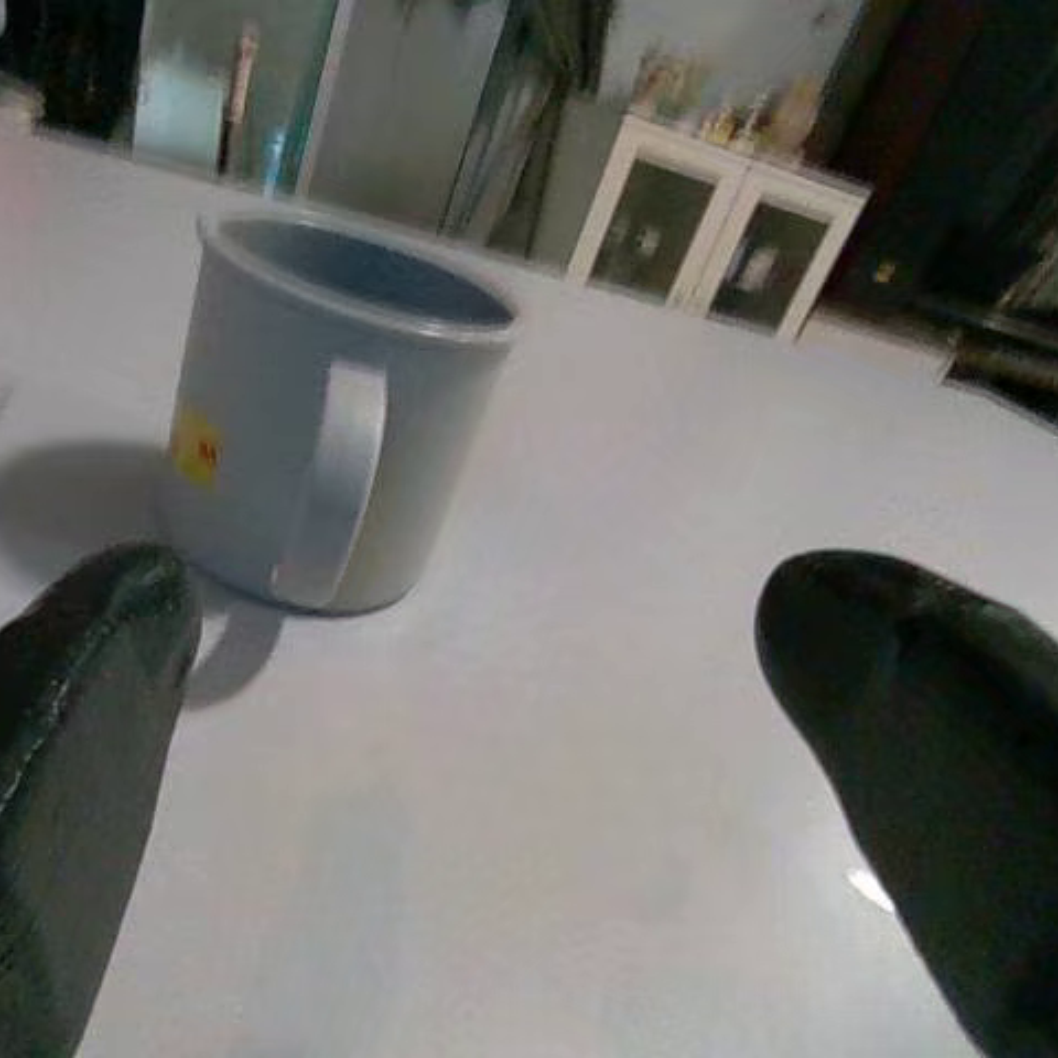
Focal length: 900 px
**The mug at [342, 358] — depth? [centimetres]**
18.4

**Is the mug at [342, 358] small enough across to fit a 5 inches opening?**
yep

